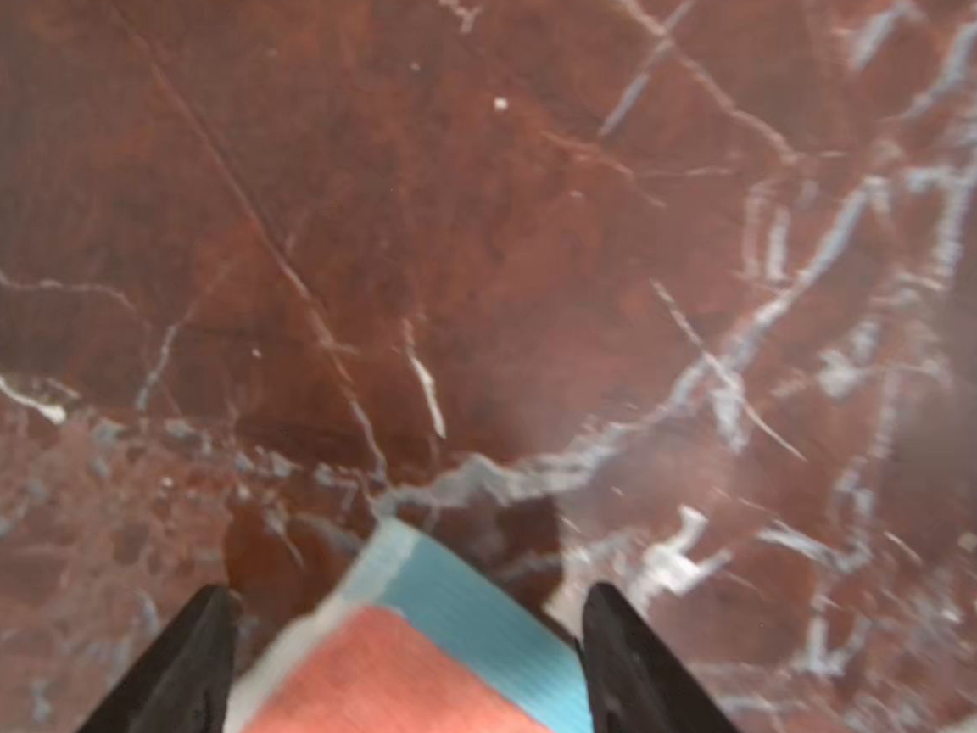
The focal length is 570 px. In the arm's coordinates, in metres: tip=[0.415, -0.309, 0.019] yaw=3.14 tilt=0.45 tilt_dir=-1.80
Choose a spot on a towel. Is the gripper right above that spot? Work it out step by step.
Towel: pixel (408, 696)
Spot straight below the gripper: (398, 599)
Gap right in the picture ≈ 0.001 m
Gap up in the picture ≈ -0.017 m
Picture right, in the arm's axes = (cos(yaw), sin(yaw)) = (cos(3.14), sin(3.14)) = (-1.000, 0.002)
Picture up, in the arm's axes = (-sin(yaw), cos(yaw)) = (-0.002, -1.000)
Move = gap right × picture right + gap up × picture up = 0.001 × (-1.000, 0.002) + (-0.017) × (-0.002, -1.000) = (-0.001, 0.017) m
Target = tip + move = (0.415, -0.309) + (-0.001, 0.017) = (0.414, -0.292) m
Distance to move = √((-0.001)² + 0.017²) = 0.017 m
Lined up (within 0.02 m)? 0.017 < 0.02, so yes
